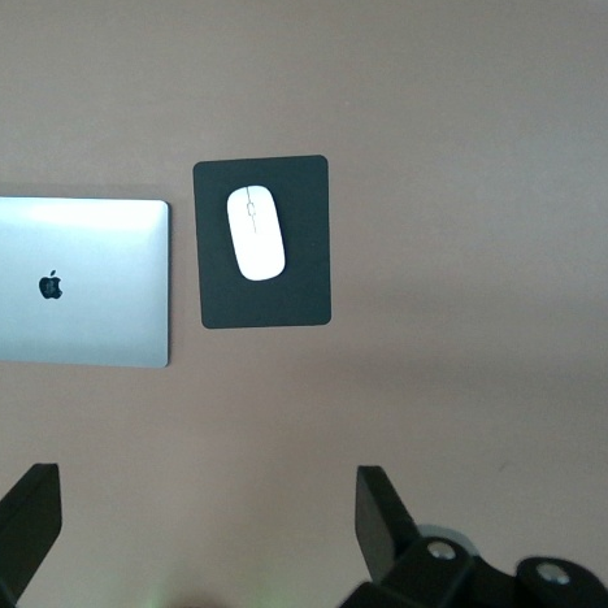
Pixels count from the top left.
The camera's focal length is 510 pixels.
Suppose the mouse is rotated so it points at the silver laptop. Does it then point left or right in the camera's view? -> Left.
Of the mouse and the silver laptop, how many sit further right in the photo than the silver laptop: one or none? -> One.
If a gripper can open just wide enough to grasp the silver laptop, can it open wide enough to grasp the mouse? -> Yes.
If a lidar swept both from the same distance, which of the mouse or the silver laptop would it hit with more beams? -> The silver laptop.
